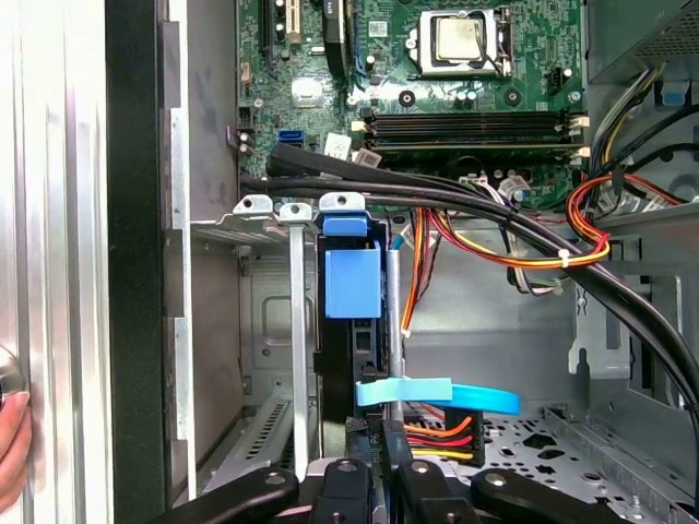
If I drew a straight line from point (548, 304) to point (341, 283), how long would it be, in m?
approximately 0.217m
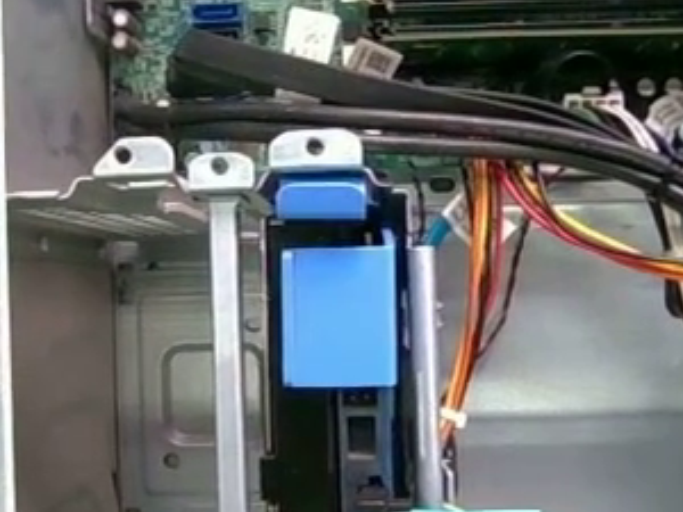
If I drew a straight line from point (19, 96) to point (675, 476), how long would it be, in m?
approximately 0.249m
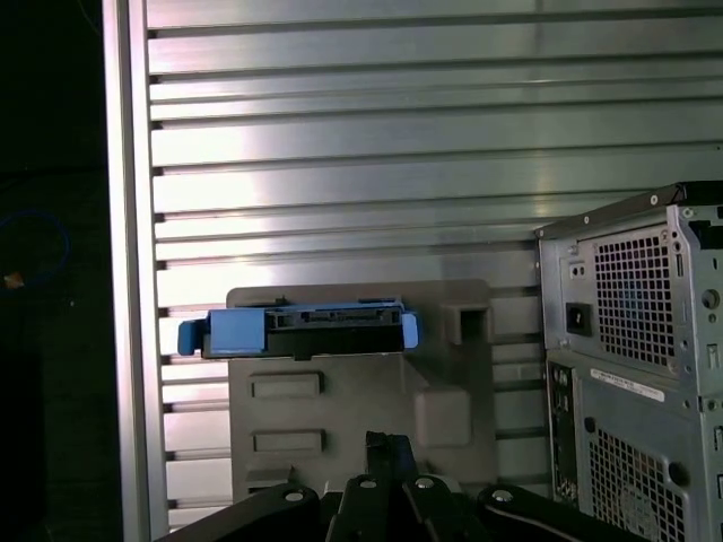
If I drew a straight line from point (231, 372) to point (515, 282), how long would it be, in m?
approximately 0.249m
